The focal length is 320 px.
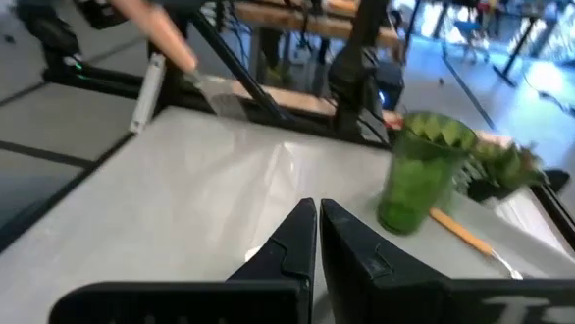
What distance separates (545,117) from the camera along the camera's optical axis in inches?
116.30

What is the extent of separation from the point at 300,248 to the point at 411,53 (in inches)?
182.94

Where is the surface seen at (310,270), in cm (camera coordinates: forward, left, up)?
(6.3, -0.5, -2.1)

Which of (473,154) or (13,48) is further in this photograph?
(13,48)

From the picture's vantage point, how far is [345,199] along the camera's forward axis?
0.488 m

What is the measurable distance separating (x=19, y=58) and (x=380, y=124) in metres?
3.118

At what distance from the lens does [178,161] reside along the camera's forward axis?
0.513 m

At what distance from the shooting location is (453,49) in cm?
410.9

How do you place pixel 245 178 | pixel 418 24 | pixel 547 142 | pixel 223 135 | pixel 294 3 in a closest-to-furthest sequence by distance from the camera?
pixel 245 178, pixel 223 135, pixel 294 3, pixel 547 142, pixel 418 24

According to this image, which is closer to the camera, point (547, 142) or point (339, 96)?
point (339, 96)

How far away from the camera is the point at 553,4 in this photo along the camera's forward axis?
3.745 m

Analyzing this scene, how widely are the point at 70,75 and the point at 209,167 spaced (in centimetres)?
41.4

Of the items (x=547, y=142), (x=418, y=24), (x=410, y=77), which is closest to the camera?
(x=547, y=142)

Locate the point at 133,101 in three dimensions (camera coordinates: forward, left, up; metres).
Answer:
(0.669, 0.321, 0.126)

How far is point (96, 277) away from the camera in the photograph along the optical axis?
0.340 meters

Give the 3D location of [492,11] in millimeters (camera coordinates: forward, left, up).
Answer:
(3500, -2302, 1693)

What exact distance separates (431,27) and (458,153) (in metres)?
4.387

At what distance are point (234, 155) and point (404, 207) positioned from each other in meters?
0.285

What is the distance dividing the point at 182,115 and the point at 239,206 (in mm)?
275

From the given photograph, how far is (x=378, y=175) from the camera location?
550 mm

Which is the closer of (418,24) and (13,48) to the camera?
(13,48)

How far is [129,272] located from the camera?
1.147 feet

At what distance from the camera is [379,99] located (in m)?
0.601
